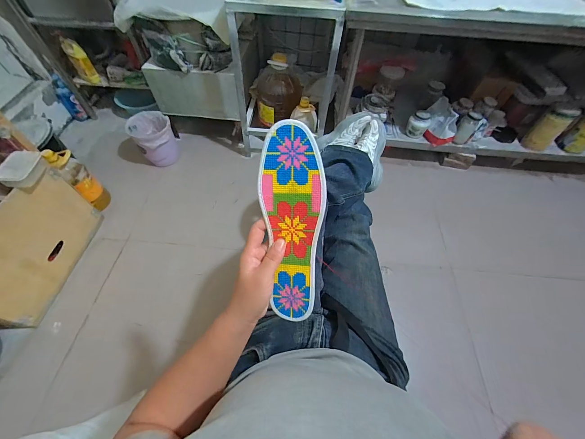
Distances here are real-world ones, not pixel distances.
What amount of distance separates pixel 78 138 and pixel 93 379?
139.4 cm

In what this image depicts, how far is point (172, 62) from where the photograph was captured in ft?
3.973

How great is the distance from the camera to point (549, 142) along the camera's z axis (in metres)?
1.200

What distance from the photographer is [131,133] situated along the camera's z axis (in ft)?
4.451

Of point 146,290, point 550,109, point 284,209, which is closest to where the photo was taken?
point 284,209

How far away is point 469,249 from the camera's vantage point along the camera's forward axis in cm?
123.1

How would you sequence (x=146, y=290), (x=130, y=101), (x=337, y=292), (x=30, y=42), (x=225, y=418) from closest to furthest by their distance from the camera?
1. (x=225, y=418)
2. (x=337, y=292)
3. (x=146, y=290)
4. (x=30, y=42)
5. (x=130, y=101)

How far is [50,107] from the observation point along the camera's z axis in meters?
1.522

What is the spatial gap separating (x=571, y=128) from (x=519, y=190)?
0.345 metres

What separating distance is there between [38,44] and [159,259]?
1.385 m

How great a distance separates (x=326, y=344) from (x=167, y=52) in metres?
1.403

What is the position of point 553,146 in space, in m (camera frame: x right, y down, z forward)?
(1.249, -0.347, 1.198)

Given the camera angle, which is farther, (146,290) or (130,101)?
(130,101)

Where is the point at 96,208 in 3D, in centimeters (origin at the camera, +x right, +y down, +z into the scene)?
(-96.5, -5.2, 123.5)

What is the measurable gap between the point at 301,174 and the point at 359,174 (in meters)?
0.484

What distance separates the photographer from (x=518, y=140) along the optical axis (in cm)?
128.1

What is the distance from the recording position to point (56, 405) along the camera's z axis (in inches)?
34.36

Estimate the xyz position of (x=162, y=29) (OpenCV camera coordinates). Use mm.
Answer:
(-581, -846, 1118)

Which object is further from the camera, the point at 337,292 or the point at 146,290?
the point at 146,290

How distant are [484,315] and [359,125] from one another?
0.973 metres

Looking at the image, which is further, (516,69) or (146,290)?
(516,69)

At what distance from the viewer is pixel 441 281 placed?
1293mm

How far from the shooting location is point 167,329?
3.249ft
